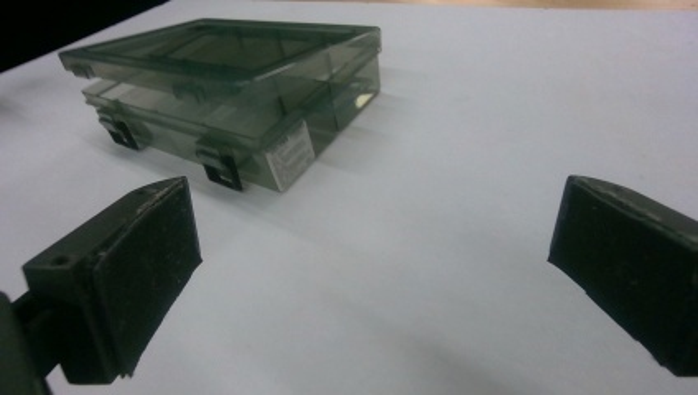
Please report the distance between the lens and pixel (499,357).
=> It's about 5.1 in away.
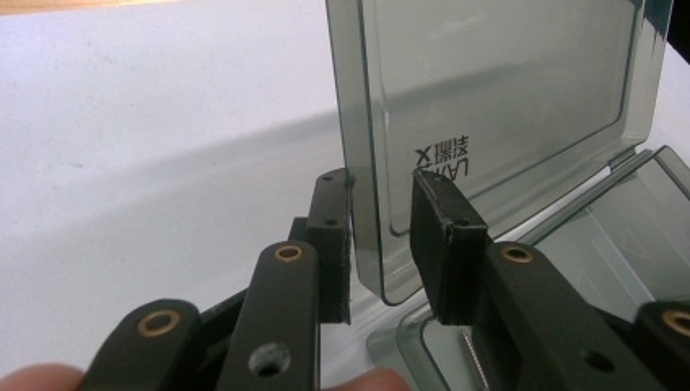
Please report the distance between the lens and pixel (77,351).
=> It's about 4.1 in away.
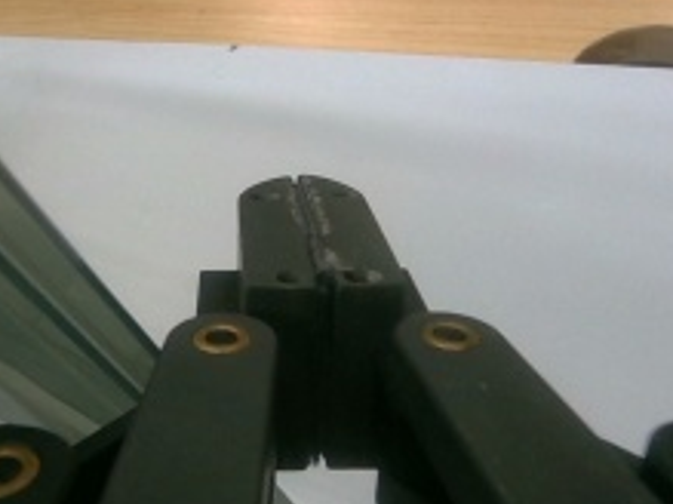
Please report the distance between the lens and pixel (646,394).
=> It's about 6.7 in away.
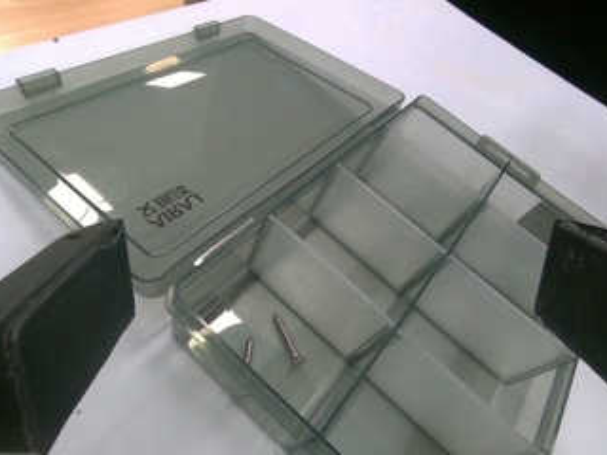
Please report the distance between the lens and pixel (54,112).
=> It's about 8.2 in away.
